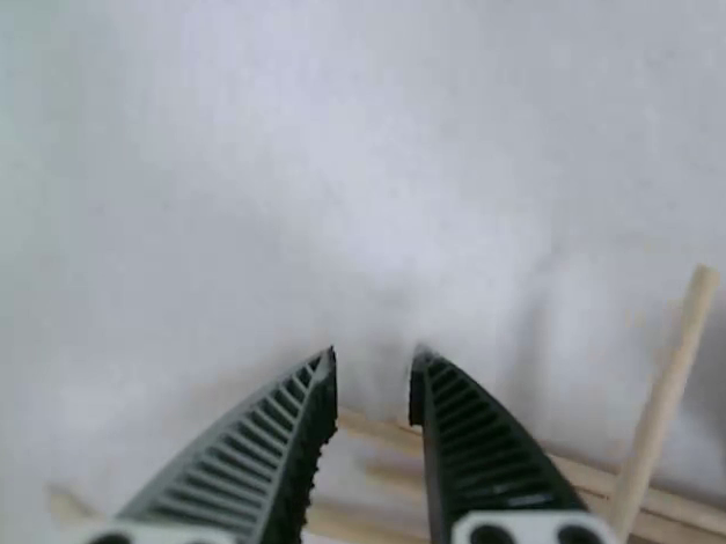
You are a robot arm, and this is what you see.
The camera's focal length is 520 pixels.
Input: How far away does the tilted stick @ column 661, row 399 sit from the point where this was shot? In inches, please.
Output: Around 5.3in
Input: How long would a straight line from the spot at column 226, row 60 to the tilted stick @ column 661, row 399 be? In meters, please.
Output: Around 0.139m
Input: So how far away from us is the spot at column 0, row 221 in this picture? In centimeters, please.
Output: Around 13.2cm
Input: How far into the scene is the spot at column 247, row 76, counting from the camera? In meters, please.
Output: Around 0.129m
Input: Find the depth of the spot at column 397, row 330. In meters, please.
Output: Around 0.136m
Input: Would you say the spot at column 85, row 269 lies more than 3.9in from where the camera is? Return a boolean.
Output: True
